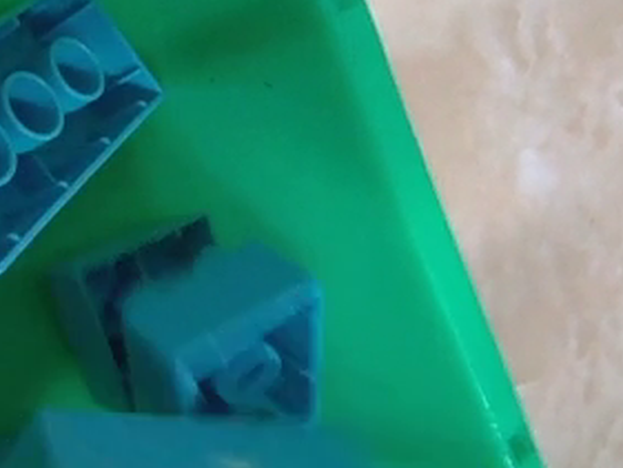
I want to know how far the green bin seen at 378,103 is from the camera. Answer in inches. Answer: 6 inches.
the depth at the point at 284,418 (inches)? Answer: 7 inches.
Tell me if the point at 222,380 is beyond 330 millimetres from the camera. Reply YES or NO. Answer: NO.
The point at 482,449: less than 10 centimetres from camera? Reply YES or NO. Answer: NO.
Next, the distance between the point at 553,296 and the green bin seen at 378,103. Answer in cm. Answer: 17 centimetres.
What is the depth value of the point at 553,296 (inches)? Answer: 12 inches.
